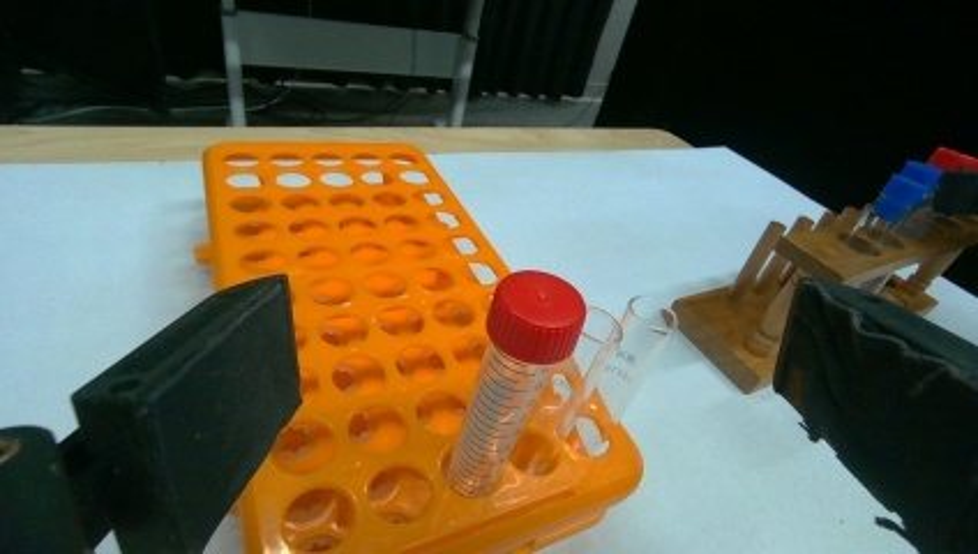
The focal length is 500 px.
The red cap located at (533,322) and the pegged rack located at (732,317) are 25.3 cm apart.
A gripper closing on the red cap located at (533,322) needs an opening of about 1.9 cm.
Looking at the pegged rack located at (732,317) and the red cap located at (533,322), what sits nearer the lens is the red cap.
